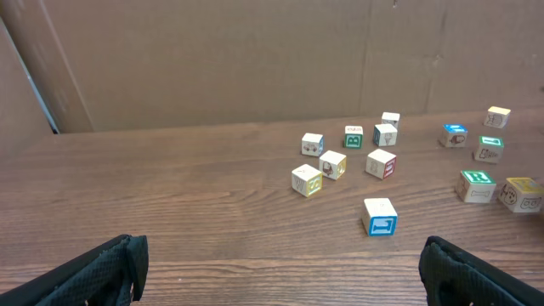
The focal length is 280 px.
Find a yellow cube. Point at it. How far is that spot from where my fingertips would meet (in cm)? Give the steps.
Where the fingertips would meet: at (270, 251), depth: about 9.5 cm
Yellow cube: at (519, 195), depth: about 32.4 cm
Ahead = object depth - fingertip depth = 32.4 - 9.5 = 22.9 cm
Right of the fingertips: about 29.4 cm
Down from the fingertips: about 1.5 cm
Straight-line distance = sqrt(ahead^2 + right^2 + down^2) = sqrt(22.9^2 + 29.4^2 + 1.5^2) = 37.3 cm
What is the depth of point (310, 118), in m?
0.64
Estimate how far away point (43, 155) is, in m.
0.55
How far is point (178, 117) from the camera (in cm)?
66.9
